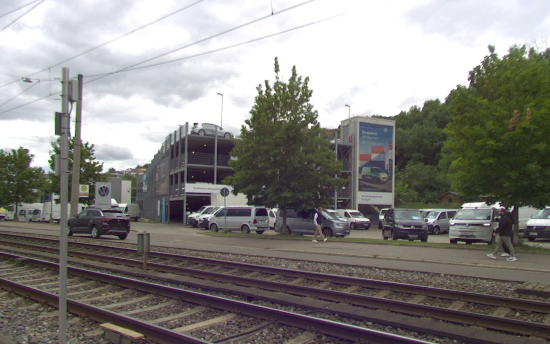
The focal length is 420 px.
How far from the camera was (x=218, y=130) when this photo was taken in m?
41.7

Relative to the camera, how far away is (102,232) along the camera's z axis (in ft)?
67.4

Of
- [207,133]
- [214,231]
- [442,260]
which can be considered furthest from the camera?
[207,133]

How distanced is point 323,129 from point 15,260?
719 inches

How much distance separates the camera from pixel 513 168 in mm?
17416

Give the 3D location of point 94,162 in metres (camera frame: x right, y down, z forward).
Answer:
(-15.91, -0.76, 37.51)

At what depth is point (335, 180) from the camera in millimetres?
23770

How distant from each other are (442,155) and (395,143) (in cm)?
3813

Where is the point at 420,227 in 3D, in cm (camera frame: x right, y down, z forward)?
(788, 294, 2282)

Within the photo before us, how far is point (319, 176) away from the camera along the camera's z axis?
2301 cm

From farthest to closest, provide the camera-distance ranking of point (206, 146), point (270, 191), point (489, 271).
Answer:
point (206, 146) > point (270, 191) > point (489, 271)

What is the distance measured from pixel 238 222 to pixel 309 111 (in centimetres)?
1006

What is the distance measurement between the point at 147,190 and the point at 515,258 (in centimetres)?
5222

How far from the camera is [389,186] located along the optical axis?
4597 cm

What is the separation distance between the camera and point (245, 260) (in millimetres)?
11340

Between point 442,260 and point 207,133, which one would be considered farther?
point 207,133

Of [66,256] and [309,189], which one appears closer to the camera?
[66,256]

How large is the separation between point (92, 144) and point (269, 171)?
24749mm

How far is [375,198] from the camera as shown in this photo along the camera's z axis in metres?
44.9

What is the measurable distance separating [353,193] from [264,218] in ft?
55.3

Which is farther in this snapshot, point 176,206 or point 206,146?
point 176,206

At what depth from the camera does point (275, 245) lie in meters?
19.9

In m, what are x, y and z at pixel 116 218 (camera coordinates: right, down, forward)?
(-7.72, 2.21, 20.55)
